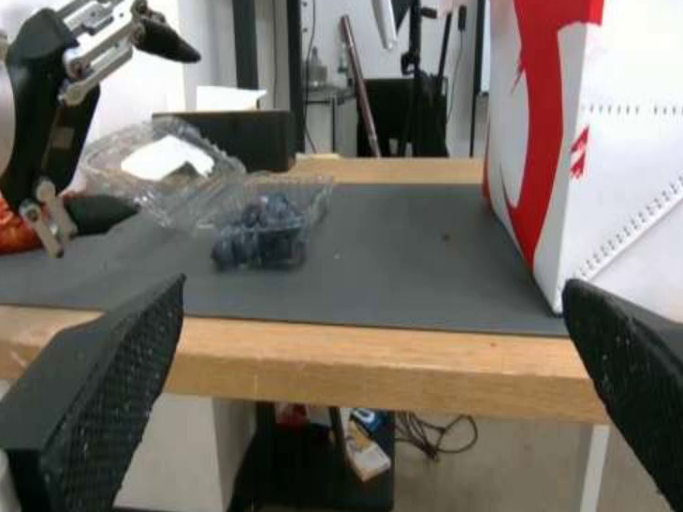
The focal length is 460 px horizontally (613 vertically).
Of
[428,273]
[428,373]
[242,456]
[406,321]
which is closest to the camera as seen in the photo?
[428,373]

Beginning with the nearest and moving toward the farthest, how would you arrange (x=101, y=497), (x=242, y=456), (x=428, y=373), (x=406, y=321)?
(x=101, y=497) → (x=428, y=373) → (x=406, y=321) → (x=242, y=456)

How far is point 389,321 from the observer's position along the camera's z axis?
287 millimetres

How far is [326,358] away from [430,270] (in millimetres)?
141

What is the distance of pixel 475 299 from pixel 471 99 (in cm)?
257.9

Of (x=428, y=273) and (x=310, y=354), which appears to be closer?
(x=310, y=354)

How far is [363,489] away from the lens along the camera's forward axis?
121.1 centimetres

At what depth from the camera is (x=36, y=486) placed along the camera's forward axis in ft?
0.21

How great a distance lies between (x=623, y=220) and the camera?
26.5cm

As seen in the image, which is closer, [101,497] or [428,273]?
[101,497]

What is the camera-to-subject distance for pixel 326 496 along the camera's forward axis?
46.80 inches

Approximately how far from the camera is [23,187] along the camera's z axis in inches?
11.46

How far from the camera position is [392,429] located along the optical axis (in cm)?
137.1

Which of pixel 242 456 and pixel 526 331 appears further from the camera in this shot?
pixel 242 456

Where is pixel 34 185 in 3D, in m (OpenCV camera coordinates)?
(-0.203, -0.035, 0.295)

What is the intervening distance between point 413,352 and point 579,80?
14.8cm

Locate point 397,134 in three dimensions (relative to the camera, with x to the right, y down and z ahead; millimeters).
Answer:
(340, -557, 2805)

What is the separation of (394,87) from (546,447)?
180.2 centimetres

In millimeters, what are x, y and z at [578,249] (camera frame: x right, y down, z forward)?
(141, -3, 271)

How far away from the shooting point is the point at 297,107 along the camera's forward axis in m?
1.55

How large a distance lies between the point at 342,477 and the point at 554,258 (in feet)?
3.50

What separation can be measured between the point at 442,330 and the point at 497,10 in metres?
0.22

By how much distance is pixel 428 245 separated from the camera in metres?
0.42
